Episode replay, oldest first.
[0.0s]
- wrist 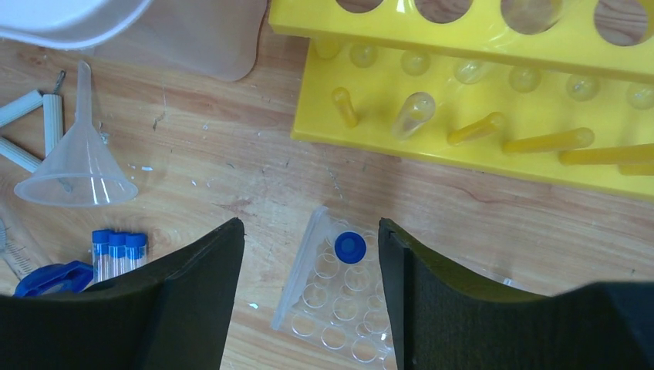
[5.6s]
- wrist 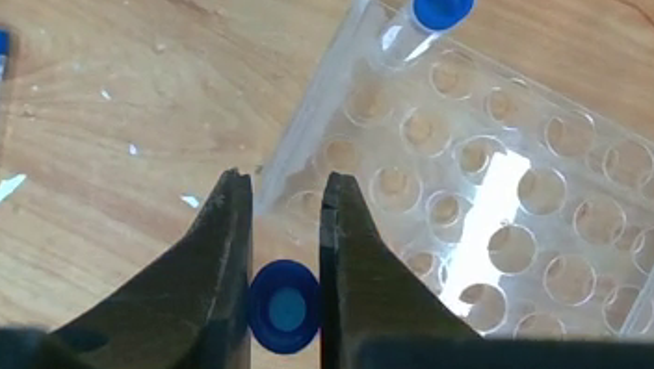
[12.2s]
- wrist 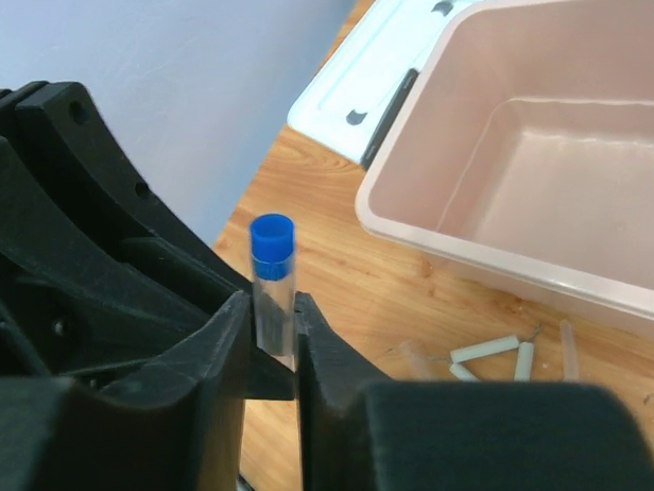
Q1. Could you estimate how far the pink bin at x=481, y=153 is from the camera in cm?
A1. 45cm

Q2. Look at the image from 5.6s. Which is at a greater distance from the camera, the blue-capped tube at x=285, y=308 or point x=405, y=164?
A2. Point x=405, y=164

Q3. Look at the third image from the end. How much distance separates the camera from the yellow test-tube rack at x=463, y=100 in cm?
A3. 20cm

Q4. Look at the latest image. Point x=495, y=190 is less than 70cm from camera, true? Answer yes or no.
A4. Yes

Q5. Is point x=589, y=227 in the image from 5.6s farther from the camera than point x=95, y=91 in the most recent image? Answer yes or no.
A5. No

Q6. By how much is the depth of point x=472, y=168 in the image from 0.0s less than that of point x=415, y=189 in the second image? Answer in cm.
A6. 6cm

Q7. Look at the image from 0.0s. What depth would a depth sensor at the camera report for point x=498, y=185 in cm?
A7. 21cm

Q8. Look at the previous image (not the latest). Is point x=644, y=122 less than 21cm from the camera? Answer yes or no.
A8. No

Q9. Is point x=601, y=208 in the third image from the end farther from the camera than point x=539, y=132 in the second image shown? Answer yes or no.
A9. No

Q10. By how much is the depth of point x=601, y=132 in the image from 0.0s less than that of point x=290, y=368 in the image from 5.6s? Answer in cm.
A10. 9cm

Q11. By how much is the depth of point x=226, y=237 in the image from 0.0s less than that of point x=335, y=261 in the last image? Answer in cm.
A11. 41cm

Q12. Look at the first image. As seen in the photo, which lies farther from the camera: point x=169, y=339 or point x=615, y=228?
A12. Point x=615, y=228

